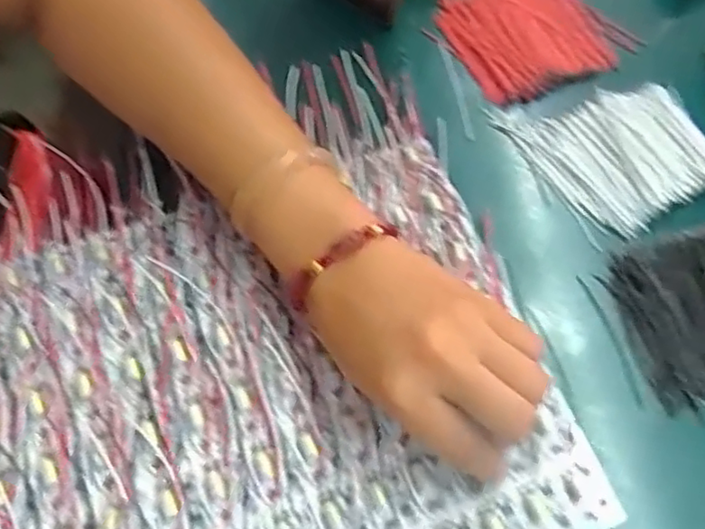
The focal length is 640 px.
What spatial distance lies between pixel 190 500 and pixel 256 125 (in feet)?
0.596

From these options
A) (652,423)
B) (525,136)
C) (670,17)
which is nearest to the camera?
(652,423)

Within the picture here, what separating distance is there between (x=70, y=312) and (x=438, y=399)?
199 millimetres

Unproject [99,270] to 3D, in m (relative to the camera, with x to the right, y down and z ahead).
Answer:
(-0.130, 0.004, 0.364)

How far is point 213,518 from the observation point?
0.308m

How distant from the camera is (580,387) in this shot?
375mm

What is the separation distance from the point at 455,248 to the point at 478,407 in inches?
4.68

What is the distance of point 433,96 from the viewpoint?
1.379 feet

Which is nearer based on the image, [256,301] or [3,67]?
[256,301]

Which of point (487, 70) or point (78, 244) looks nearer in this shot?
point (78, 244)

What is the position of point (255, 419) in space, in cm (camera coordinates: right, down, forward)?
(-4.6, 7.7, 32.7)

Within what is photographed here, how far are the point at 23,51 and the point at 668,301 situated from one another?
1302mm

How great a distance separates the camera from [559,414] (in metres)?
0.319

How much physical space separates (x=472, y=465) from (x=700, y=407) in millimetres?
140

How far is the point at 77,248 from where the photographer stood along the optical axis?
37.1 centimetres

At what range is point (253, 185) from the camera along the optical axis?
32.4 centimetres

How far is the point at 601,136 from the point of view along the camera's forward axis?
39.1 cm

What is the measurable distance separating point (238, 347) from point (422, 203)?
13.1 centimetres

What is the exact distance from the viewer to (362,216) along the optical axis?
1.034 feet

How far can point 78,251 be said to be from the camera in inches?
14.59

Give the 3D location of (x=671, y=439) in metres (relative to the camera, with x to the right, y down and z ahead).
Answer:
(0.183, 0.101, 0.344)

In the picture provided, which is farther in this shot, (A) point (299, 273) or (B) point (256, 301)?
(B) point (256, 301)

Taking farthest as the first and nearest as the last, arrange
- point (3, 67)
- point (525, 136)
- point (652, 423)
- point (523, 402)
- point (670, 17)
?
point (3, 67), point (670, 17), point (525, 136), point (652, 423), point (523, 402)
